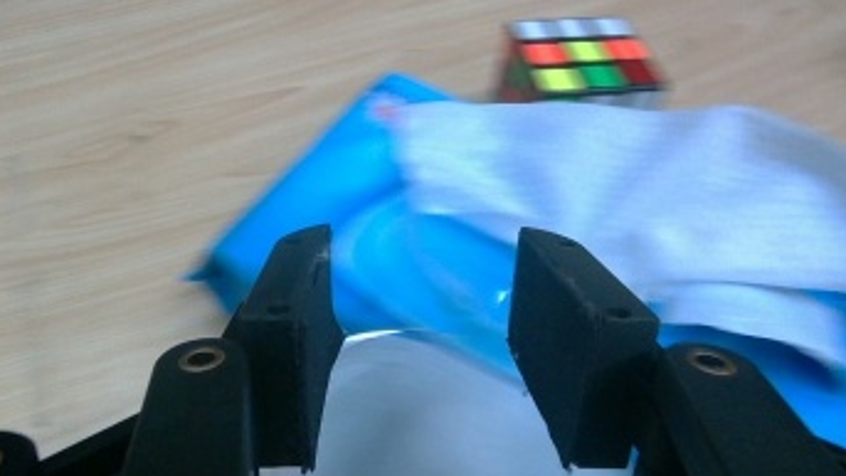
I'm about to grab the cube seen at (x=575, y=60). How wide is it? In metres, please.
0.064

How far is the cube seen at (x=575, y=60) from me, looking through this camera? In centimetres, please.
23.9

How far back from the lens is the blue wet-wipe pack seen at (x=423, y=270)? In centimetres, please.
22.8

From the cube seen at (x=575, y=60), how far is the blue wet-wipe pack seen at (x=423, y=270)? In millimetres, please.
117

